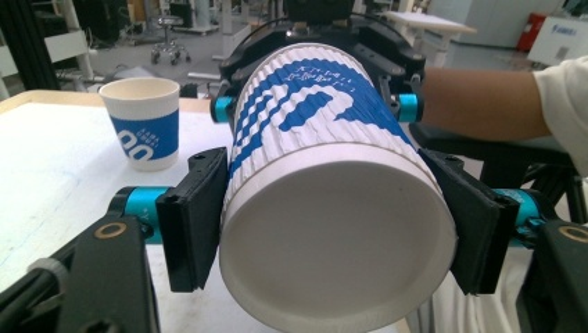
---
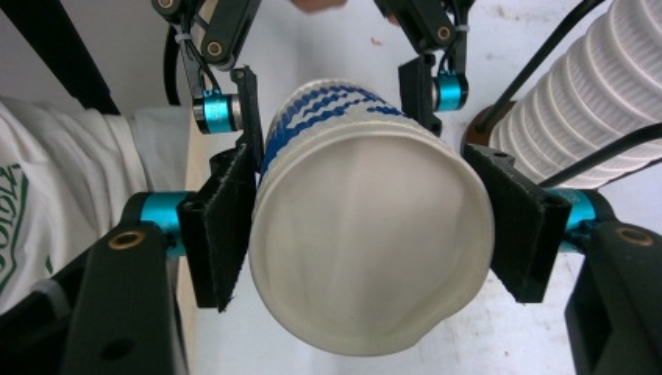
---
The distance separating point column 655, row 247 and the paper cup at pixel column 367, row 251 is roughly 56 millimeters.
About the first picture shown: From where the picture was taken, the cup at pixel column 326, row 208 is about 71 millimeters away.
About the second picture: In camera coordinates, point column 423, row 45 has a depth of 136 millimeters.
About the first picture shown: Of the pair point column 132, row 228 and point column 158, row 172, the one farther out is point column 158, row 172.
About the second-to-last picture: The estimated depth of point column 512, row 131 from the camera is 356 millimeters.
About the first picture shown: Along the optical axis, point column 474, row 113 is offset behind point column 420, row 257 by 268 millimeters.
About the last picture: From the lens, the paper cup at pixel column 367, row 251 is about 83 millimeters away.
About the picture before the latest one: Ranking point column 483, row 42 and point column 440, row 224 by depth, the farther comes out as point column 483, row 42.
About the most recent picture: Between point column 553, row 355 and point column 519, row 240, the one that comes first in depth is point column 519, row 240.
